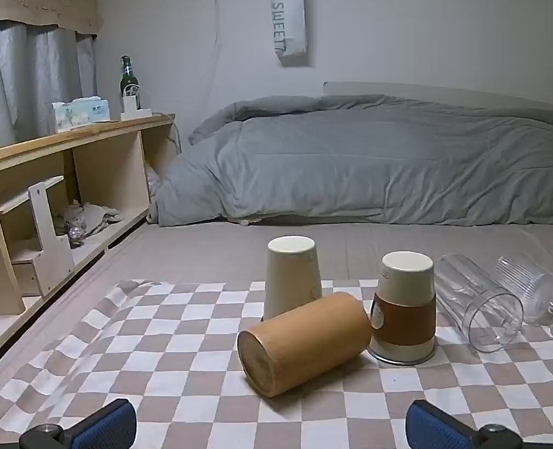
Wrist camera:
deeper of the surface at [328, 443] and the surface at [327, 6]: The surface at [327, 6]
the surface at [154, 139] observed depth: 1.48 metres
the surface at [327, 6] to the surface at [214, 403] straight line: 1.41 metres
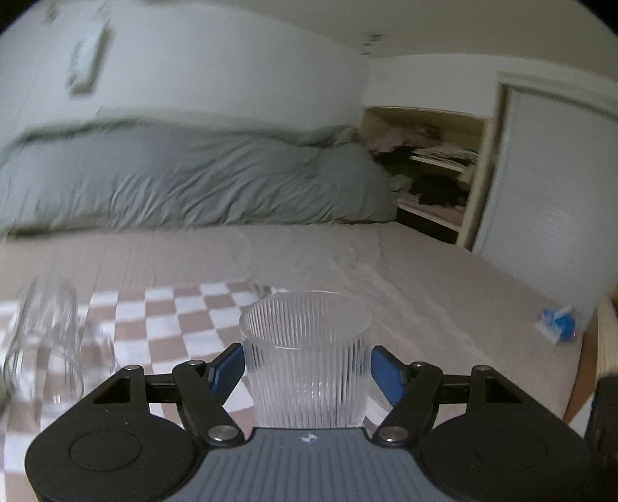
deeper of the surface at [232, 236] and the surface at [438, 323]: The surface at [232, 236]
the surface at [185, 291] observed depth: 0.37 metres
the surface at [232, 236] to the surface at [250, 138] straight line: 0.54 metres
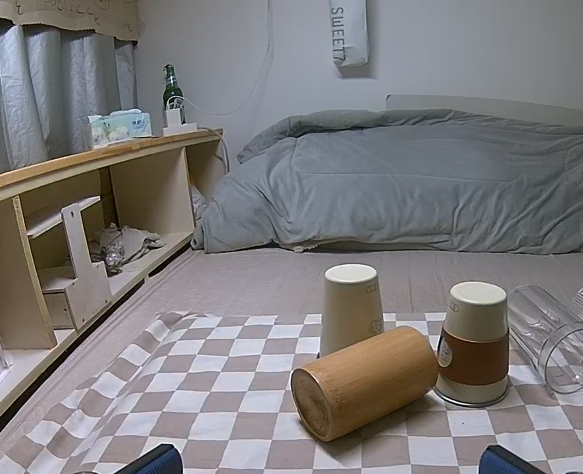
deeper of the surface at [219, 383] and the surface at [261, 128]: The surface at [261, 128]
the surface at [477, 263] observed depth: 1.00 metres
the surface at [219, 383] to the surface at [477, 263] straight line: 0.75 metres
